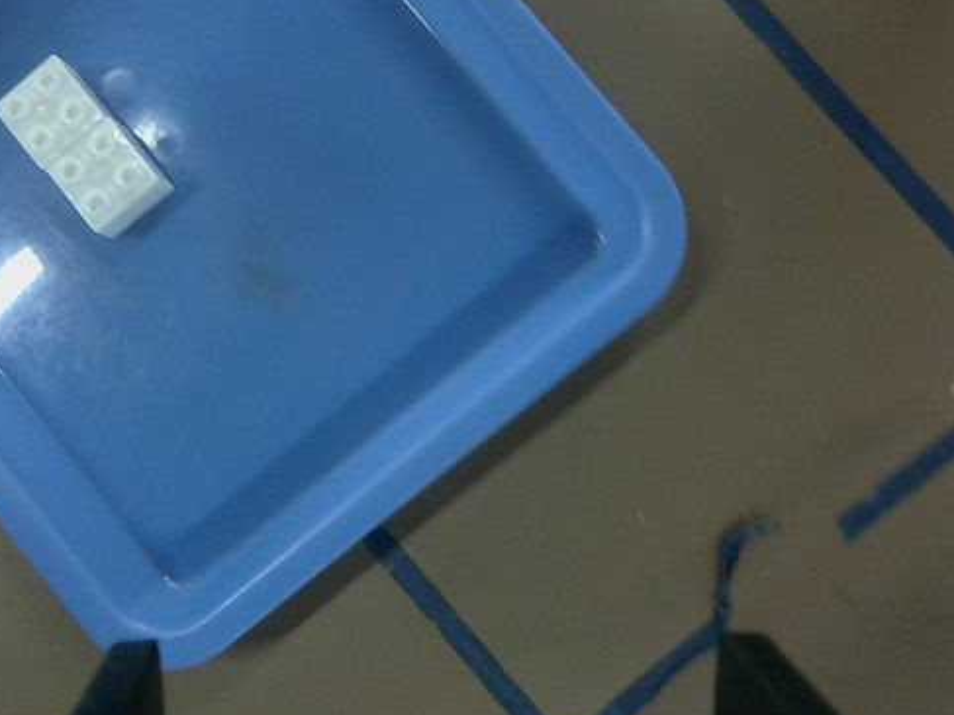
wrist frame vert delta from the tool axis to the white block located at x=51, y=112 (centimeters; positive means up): 12
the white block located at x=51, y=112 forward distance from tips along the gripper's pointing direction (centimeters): 20
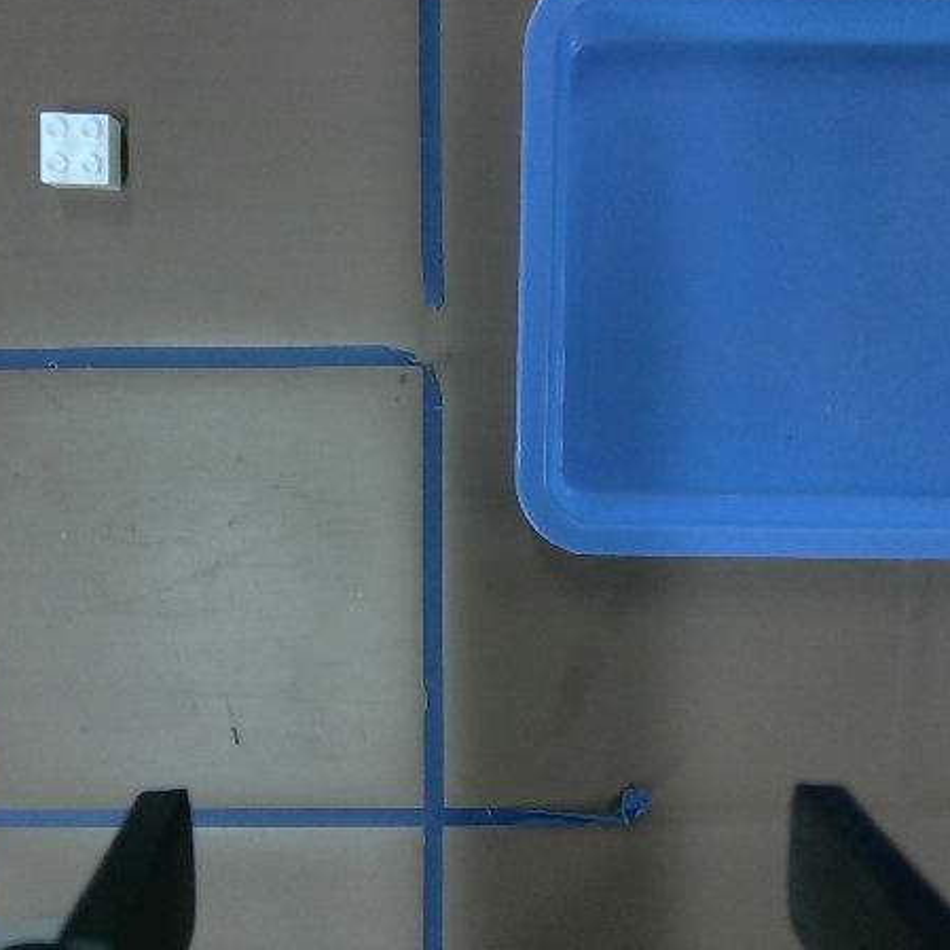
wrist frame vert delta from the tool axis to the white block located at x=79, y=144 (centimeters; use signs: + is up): 16
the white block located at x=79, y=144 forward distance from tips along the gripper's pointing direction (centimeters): 31
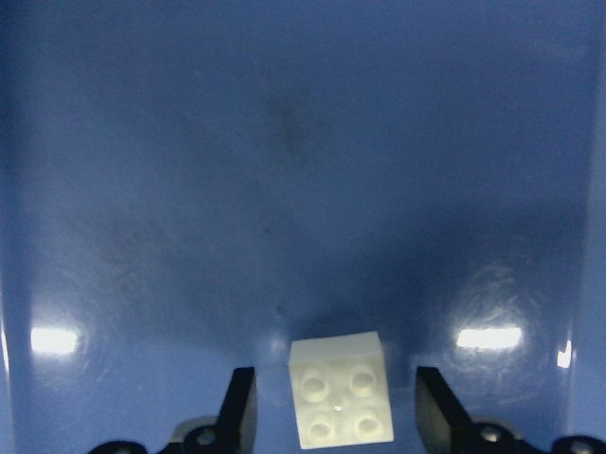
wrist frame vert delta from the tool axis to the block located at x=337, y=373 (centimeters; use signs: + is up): 1
